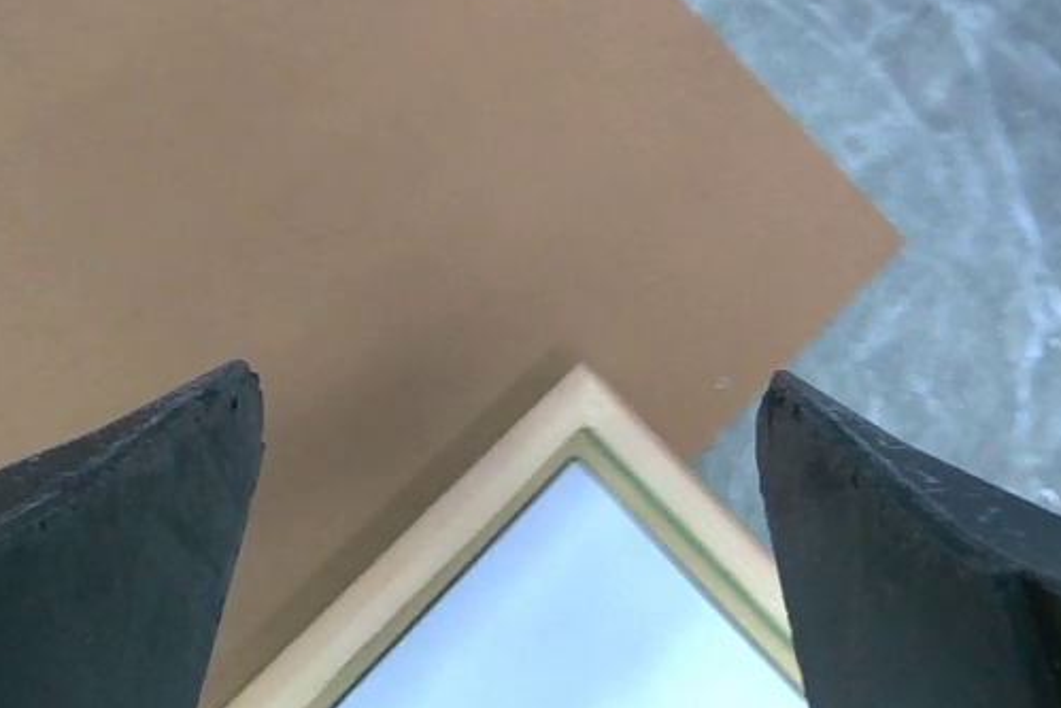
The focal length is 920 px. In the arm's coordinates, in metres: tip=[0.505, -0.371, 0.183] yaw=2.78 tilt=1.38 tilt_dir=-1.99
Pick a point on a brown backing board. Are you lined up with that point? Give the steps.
Brown backing board: pixel (294, 111)
Where the gripper would land if lowered vertically: (387, 548)
Offset right in the picture: about -0.047 m
Offset up in the picture: about 0.153 m
Picture right, in the arm's axes = (cos(yaw), sin(yaw)) = (cos(2.78), sin(2.78)) = (-0.935, 0.354)
Picture up, in the arm's axes = (-sin(yaw), cos(yaw)) = (-0.354, -0.935)
Move = offset right * picture right + offset up * picture up = -0.047 * (-0.935, 0.354) + 0.153 * (-0.354, -0.935) = (-0.010, -0.160) m
Goal = tip + move = (0.505, -0.371) + (-0.010, -0.160) = (0.495, -0.531) m
Length of the move = sqrt((-0.010)^2 + (-0.160)^2) = 0.160 m
Lined up (within 0.02 m)? 0.160 >= 0.02, so no
